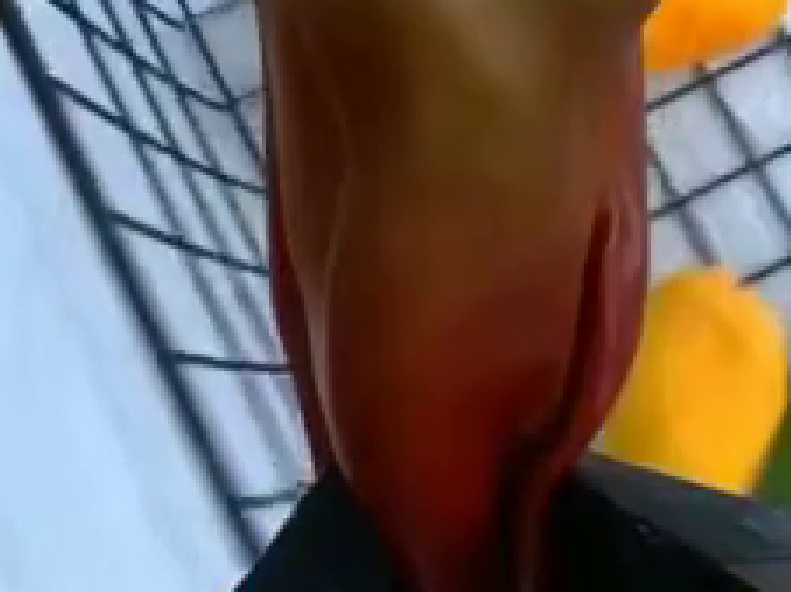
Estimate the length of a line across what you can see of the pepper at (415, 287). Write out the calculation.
Real span ≈ 3.3 cm
Edge pixels: (274, 302), (647, 263)
Span in pixels = √((647 - 274)² + (302 - 263)²) = 375 px
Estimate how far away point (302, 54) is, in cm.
8.4
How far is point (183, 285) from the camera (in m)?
0.332
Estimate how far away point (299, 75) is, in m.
0.086
